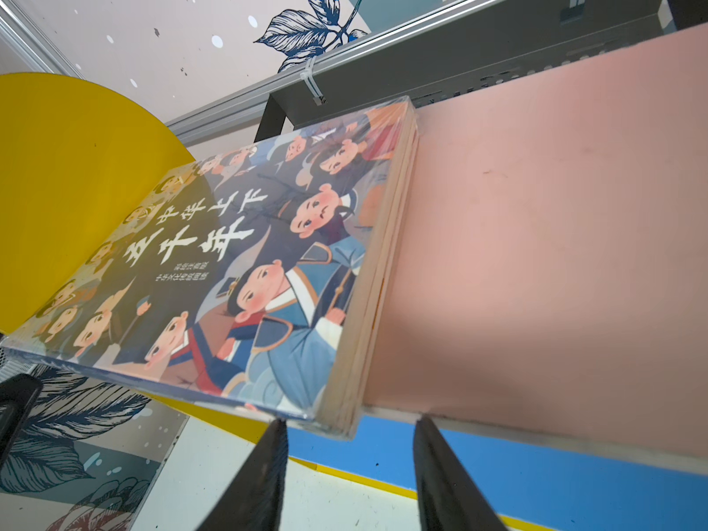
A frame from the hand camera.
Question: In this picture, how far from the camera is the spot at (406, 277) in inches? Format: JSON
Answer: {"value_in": 5.3}

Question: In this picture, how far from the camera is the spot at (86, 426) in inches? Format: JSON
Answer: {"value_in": 22.0}

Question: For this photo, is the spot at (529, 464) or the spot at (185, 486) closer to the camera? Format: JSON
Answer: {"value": "spot at (529, 464)"}

